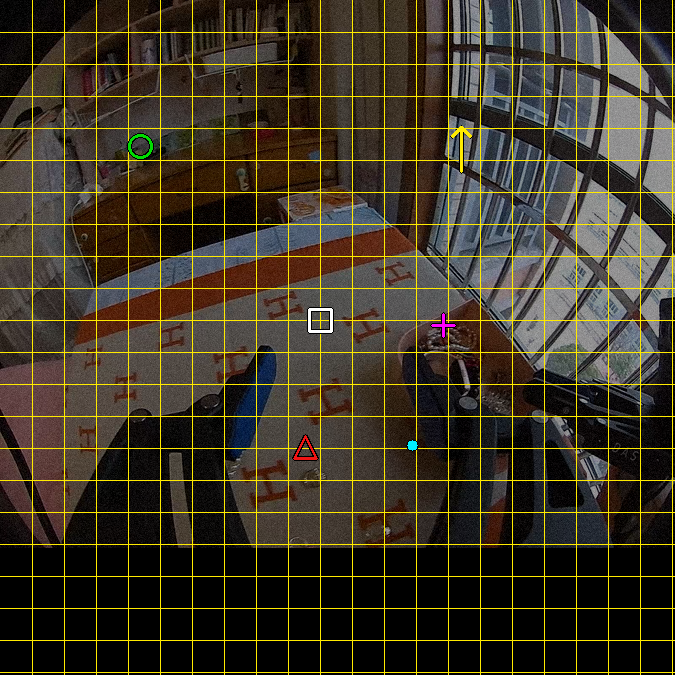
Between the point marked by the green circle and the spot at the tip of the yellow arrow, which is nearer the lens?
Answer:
spot at the tip of the yellow arrow
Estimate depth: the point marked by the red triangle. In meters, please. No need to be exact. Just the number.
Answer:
0.22
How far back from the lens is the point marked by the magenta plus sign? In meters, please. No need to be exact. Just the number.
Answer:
0.29
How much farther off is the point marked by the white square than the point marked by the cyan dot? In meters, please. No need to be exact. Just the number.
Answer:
0.12
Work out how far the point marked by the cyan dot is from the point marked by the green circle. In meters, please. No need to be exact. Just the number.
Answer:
1.64
